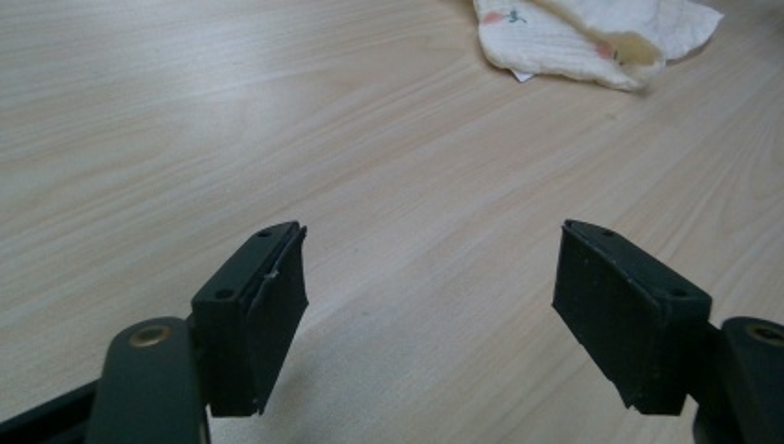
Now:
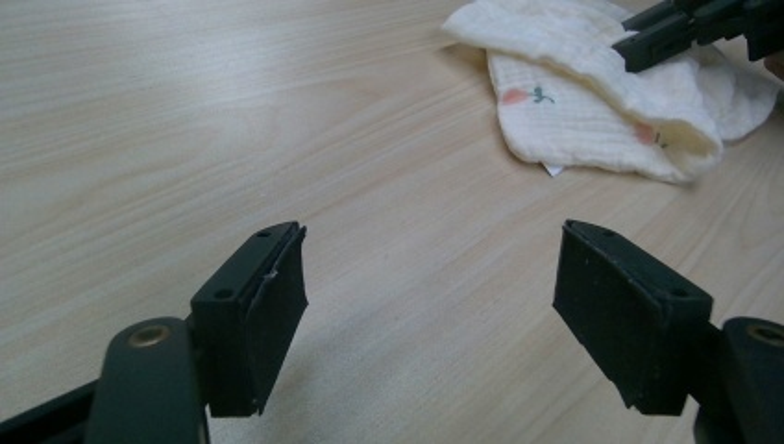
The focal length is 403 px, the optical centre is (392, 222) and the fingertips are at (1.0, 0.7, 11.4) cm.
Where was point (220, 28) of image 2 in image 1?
[189, 21]
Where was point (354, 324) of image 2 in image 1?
[343, 319]
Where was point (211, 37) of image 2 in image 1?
[179, 31]
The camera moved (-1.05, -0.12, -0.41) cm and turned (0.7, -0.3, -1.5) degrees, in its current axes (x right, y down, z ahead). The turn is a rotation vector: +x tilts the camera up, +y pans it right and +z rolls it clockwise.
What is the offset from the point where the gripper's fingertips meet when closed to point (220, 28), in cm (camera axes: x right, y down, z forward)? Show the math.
Same point in image 1: (189, 21)
Lens distortion: small
Without the rotation = (189, 21) rotated by (-0.7, 0.3, 1.5) degrees = (198, 22)
Disparity in x = 198 − 220 = -22 px
Pixels from centre = 198 − 392 = -194 px
Depth = (focal length × move right − pixels from centre × move ahead) ÷ disparity = (403 × (-1.05) − (-194) × (-0.41)) ÷ (-22) = (-423.15 − 79.54) ÷ (-22) = -502.69 ÷ (-22) = 22.8 cm
Right of the camera = (x − centre x) × depth ÷ focal length = (220 − 392) × 22.8 ÷ 403 = -9.7 cm
Down from the camera = (y − centre y) × depth ÷ focal length = (28 − 222) × 22.8 ÷ 403 = -11.0 cm
From the fingertips = (right, down, depth) − fingertips = (-9.7, -11.0, 22.8) − (1.0, 0.7, 11.4) = (-10.7, -11.7, 11.4) cm
Between the fingers? no
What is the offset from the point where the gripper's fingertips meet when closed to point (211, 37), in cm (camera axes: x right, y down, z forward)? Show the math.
Same point in image 1: (179, 31)
Lens distortion: small
Without the rotation = (179, 31) rotated by (-0.7, 0.3, 1.5) degrees = (188, 32)
Disparity in x = 188 − 211 = -23 px
Pixels from centre = 188 − 392 = -204 px
Depth = (focal length × move right − pixels from centre × move ahead) ÷ disparity = (403 × (-1.05) − (-204) × (-0.41)) ÷ (-23) = (-423.15 − 83.64) ÷ (-23) = -506.79 ÷ (-23) = 22.0 cm
Right of the camera ≈ -10.0 cm
Down from the camera ≈ -10.2 cm
From the fingertips = (right, down, depth) − fingertips = (-10.0, -10.2, 22.0) − (1.0, 0.7, 11.4) = (-11.0, -10.9, 10.6) cm
Between the fingers? no
